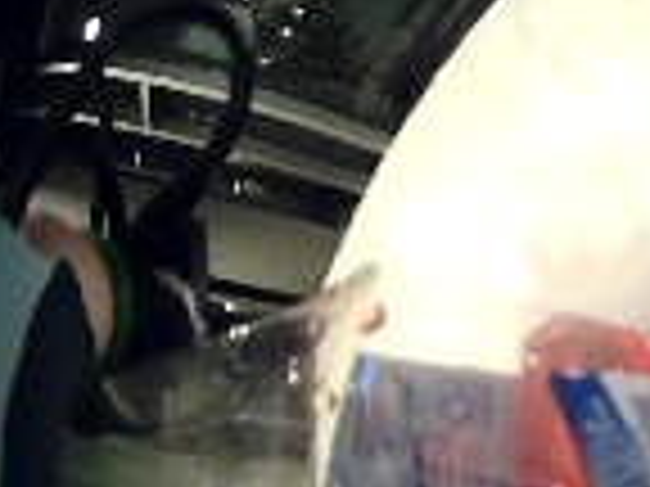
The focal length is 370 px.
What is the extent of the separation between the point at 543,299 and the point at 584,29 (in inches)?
8.42

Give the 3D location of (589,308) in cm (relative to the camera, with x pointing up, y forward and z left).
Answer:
(-3.2, 14.6, -12.7)

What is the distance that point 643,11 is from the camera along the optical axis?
14.9 centimetres

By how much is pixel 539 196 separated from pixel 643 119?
0.282ft

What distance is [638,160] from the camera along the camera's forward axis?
135mm

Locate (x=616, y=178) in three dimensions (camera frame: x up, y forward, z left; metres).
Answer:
(0.039, 0.147, -0.145)

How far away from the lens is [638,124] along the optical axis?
0.139 m

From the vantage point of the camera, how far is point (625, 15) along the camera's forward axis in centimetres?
16.5

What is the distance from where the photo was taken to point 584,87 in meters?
0.190

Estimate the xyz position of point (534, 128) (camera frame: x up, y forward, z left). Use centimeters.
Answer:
(8.9, 23.3, -14.4)

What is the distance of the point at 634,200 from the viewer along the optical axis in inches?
5.23

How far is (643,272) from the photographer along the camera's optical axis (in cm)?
11.8

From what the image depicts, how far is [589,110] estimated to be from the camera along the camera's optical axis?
181mm

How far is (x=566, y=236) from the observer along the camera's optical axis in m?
0.175
